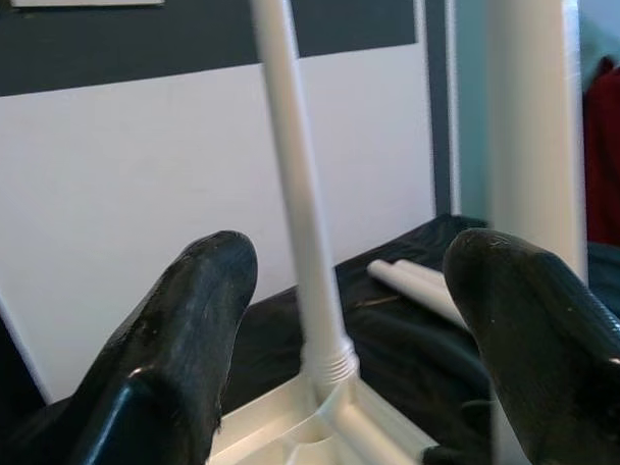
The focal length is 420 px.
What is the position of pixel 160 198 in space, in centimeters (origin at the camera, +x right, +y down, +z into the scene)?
(-18.9, -4.3, 52.9)

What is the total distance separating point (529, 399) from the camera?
69 millimetres

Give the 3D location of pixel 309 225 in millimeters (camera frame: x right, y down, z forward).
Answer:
(0, -4, 279)

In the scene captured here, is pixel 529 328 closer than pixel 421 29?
Yes

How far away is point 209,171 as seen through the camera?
22.00 inches

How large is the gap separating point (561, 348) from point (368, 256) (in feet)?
2.35

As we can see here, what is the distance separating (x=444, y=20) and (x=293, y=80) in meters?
0.72

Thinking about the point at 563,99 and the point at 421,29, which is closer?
the point at 563,99

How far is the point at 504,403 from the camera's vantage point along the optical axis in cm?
7.8

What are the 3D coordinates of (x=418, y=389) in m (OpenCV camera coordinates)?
(0.110, 0.159, 0.418)

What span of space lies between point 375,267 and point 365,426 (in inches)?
14.20

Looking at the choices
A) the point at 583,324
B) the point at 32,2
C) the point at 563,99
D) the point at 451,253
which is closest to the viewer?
the point at 583,324

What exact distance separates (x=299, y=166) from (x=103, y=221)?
1.093 feet

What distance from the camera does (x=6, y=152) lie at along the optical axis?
43.4 centimetres

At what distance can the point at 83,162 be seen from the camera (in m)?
0.47

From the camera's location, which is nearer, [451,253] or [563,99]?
[451,253]

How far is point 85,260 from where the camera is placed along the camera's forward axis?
490 millimetres

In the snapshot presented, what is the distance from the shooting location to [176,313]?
0.211 feet

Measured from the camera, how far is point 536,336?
0.07 meters

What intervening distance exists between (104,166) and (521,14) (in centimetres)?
46.0

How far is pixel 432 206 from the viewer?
0.88 meters

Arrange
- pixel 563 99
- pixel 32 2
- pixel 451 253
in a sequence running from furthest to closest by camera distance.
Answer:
pixel 32 2
pixel 563 99
pixel 451 253
